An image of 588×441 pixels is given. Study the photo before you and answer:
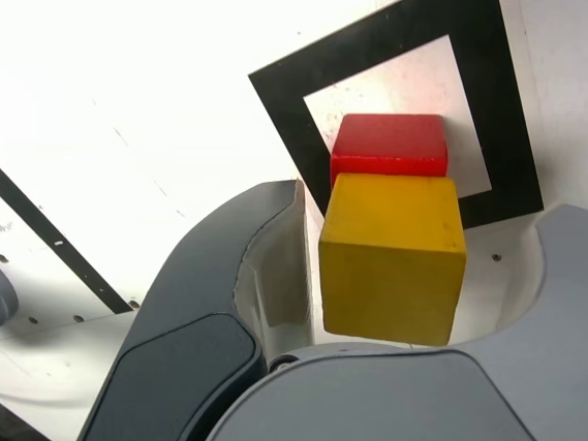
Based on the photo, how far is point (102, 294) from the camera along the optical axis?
0.293 metres

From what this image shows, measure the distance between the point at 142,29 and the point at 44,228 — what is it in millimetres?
160

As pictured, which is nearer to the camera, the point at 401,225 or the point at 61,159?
the point at 401,225

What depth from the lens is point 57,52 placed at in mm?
188

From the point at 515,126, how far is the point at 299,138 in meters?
0.090

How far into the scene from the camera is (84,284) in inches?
11.42

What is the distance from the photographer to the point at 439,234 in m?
0.109

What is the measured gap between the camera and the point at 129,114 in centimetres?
19.9

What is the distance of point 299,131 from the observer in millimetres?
184

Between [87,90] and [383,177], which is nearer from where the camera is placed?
[383,177]

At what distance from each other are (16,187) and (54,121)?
66 mm

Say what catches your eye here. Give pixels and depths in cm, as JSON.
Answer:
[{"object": "yellow cube", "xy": [393, 257], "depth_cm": 10.9}, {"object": "red cube", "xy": [391, 144], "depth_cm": 14.7}]

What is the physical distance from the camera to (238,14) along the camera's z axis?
0.160 metres

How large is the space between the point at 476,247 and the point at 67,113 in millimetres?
217

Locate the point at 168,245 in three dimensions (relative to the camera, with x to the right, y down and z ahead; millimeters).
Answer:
(-76, 15, 246)

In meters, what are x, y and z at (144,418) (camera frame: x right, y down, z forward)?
(-0.023, 0.030, 0.061)

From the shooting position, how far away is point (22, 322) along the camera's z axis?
0.343 m

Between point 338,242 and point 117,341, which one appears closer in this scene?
point 338,242
